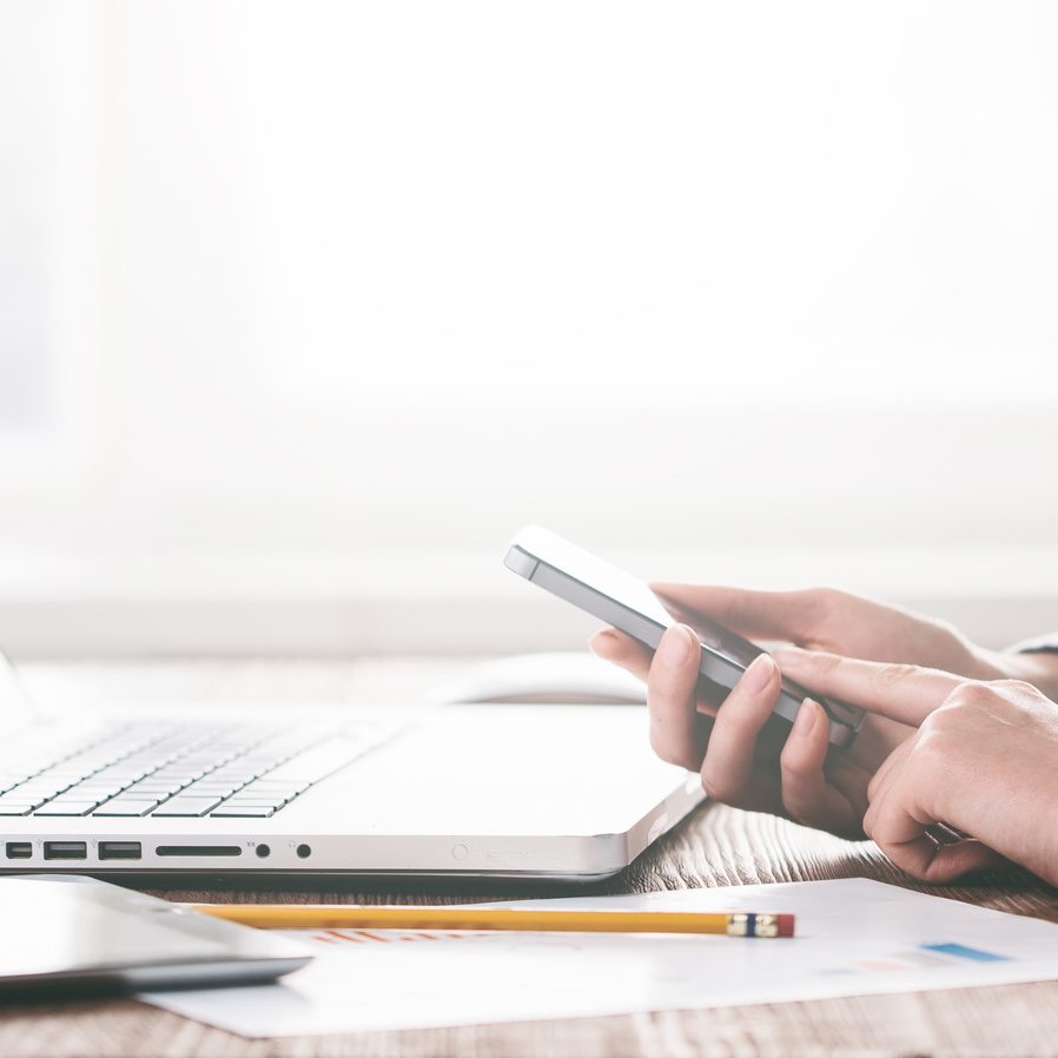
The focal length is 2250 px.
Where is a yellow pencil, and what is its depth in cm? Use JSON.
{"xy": [490, 918], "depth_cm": 58.0}
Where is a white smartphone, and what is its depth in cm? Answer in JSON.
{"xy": [655, 617], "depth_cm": 70.7}
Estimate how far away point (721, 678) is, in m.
0.713
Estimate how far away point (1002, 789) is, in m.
0.632
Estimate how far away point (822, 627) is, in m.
0.853
